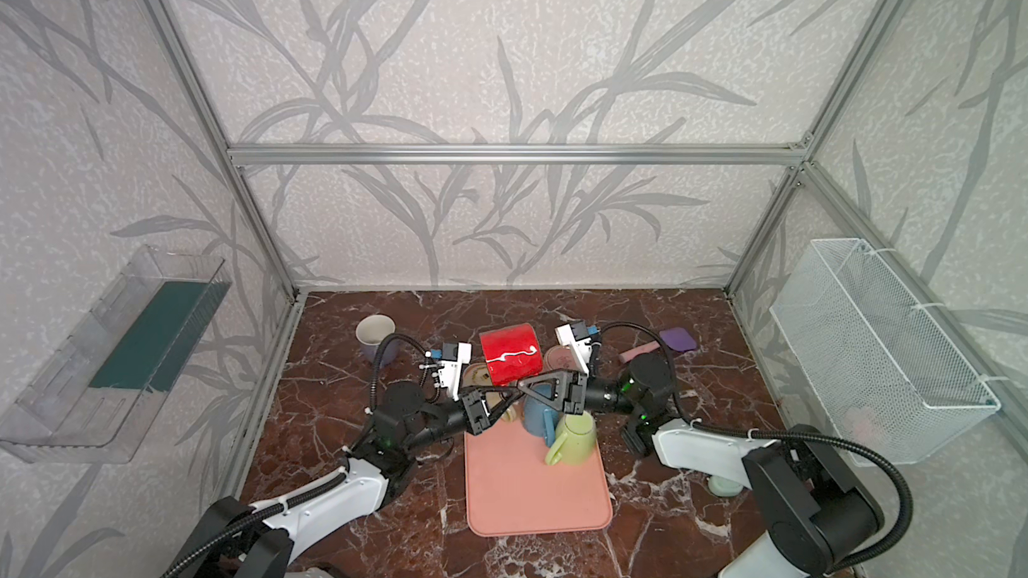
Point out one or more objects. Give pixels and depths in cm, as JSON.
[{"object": "white wire basket", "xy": [910, 400], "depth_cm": 61.5}, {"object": "purple pink spatula", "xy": [678, 338], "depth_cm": 113.7}]
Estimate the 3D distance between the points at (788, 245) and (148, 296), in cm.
129.9
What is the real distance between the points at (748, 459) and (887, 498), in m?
0.540
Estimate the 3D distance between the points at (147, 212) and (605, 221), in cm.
92.3
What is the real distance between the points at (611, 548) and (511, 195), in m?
0.762
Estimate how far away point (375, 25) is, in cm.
80.4
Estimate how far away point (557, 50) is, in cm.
84.2
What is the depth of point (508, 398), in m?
0.739
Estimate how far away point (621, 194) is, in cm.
107.7
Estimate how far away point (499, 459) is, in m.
0.924
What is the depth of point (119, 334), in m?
0.709
